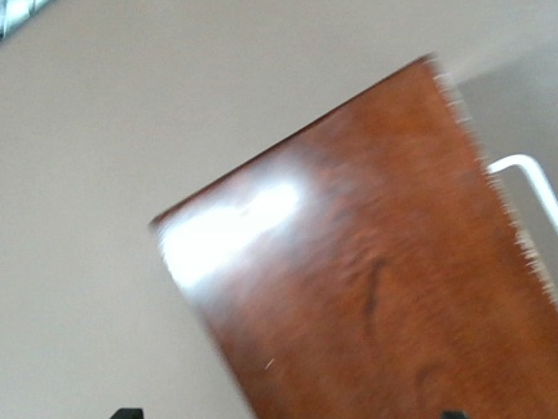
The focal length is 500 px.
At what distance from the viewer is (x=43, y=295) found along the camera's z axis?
2.450 feet

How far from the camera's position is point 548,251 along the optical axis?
0.52 meters

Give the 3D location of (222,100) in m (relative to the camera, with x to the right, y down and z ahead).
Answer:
(-0.067, -0.132, 0.631)

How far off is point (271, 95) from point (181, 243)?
260 mm

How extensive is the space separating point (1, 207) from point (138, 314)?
0.26m

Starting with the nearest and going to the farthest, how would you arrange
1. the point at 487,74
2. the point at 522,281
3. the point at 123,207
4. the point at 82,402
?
the point at 522,281 → the point at 487,74 → the point at 123,207 → the point at 82,402

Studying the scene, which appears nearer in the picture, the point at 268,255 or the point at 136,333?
the point at 268,255

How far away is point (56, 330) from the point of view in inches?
29.33

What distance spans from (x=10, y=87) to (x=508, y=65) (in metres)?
0.64

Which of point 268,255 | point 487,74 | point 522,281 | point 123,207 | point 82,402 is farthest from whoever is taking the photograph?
point 82,402

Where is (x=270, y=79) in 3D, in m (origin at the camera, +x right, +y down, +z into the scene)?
(-0.009, -0.153, 0.610)

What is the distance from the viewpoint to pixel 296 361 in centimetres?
39.7

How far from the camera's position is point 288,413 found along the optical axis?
40.3 centimetres

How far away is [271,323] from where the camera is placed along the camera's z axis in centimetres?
40.2

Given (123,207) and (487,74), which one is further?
(123,207)

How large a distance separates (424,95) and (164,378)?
53.4cm

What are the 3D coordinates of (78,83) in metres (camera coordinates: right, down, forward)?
(-0.263, -0.164, 0.697)

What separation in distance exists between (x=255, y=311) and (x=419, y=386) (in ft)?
0.47

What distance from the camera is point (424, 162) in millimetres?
352

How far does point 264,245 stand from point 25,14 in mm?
530

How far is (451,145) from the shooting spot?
0.34 meters

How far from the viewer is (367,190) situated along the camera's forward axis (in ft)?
1.21
